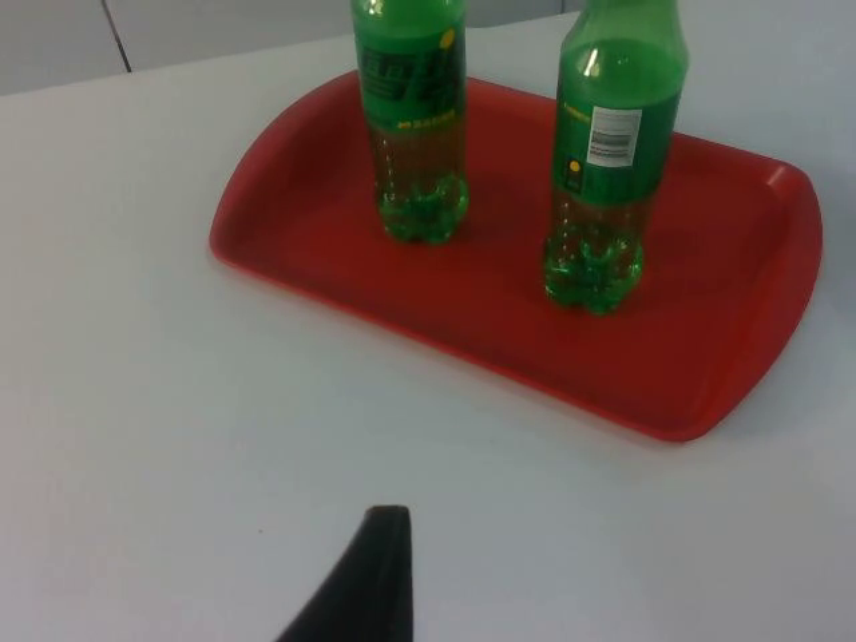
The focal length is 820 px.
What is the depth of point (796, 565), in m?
0.41
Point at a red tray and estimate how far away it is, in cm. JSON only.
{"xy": [664, 367], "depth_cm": 48.3}
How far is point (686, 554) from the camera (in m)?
0.41
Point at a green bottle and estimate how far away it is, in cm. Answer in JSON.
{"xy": [625, 59], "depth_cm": 38.1}
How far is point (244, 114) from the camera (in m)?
0.66
